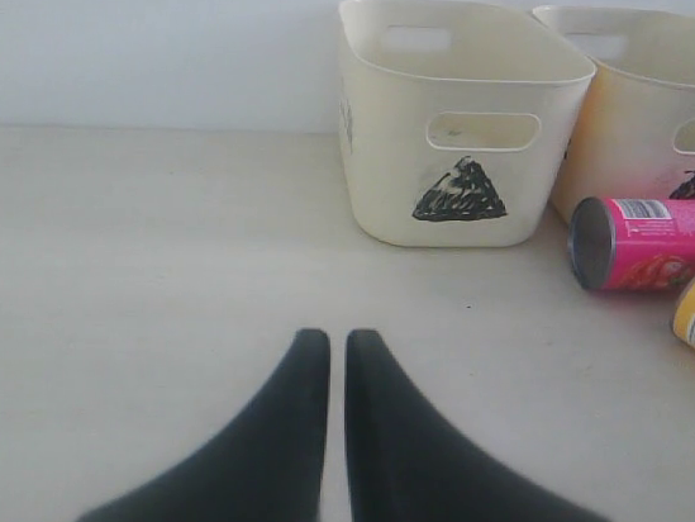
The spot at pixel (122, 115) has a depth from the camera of 64.7 centimetres.
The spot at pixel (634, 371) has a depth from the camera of 39.9 centimetres.
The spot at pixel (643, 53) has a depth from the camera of 63.6 centimetres.
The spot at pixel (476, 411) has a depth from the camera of 36.5 centimetres.
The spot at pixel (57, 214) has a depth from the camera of 51.0 centimetres.
